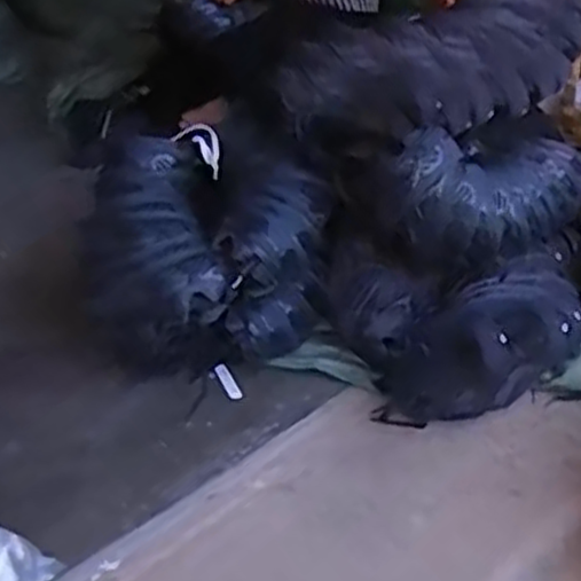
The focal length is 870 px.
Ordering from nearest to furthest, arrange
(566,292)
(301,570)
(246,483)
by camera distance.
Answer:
1. (301,570)
2. (246,483)
3. (566,292)

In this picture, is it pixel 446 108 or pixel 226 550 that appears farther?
pixel 446 108

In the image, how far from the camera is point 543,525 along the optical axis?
3.310 ft

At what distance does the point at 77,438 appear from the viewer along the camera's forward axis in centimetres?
120.4

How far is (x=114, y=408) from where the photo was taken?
1241 mm

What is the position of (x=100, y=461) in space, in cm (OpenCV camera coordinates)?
(-25.4, 22.8, 117.3)

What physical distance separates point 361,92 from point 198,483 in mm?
553

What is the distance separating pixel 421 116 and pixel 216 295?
0.372 metres

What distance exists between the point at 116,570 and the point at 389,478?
0.348 meters

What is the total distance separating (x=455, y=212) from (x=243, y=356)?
1.192ft

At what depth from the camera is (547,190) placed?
48.03 inches

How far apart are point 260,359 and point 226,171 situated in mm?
290

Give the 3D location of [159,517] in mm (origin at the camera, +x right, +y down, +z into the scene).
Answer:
(-158, 275, 1061)

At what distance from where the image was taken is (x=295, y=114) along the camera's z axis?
116.3 centimetres

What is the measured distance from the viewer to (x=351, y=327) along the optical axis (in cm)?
122.4

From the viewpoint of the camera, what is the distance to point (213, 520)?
1.060 meters

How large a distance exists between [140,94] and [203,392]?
123.4 centimetres

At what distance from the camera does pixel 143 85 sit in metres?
2.356

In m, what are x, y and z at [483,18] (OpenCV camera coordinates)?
(0.266, -0.375, 1.179)

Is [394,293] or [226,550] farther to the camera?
[394,293]

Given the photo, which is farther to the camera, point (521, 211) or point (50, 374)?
point (50, 374)

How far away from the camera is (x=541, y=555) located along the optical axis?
3.231 ft

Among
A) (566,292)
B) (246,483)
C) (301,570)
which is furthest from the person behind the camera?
(566,292)
